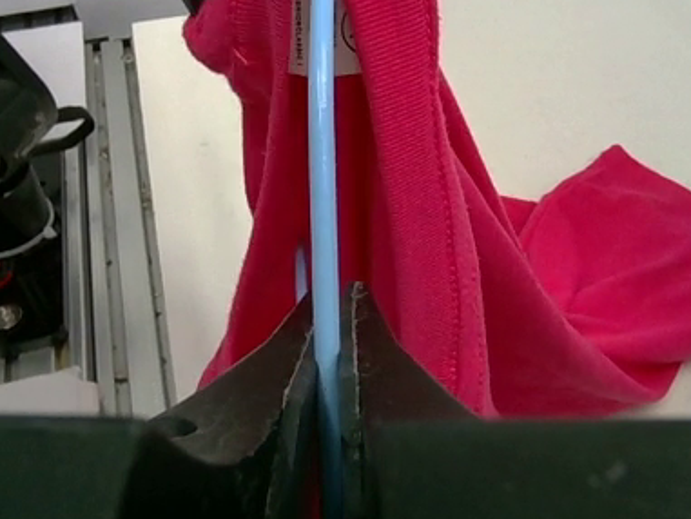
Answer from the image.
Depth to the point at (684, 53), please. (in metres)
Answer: 0.665
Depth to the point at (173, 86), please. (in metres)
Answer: 0.644
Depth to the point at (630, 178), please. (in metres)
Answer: 0.513
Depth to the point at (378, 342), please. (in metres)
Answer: 0.107
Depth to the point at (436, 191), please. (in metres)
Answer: 0.150
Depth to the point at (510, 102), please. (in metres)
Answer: 0.617
